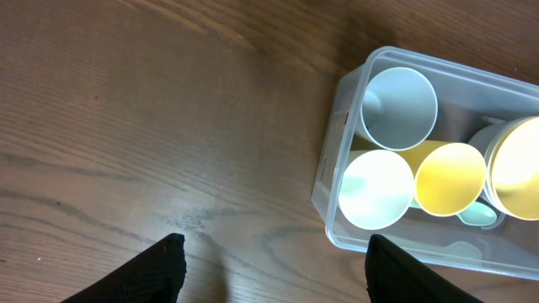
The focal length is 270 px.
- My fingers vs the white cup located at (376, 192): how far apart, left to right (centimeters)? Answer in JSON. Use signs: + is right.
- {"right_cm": 10.0}
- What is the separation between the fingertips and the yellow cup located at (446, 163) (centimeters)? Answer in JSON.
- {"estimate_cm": 25.5}
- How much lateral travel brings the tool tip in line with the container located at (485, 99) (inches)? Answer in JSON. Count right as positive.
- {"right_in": 9.5}
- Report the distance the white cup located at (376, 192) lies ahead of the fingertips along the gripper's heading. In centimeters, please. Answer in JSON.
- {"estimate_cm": 14.9}
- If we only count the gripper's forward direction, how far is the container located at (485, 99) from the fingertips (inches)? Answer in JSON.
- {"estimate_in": 9.1}
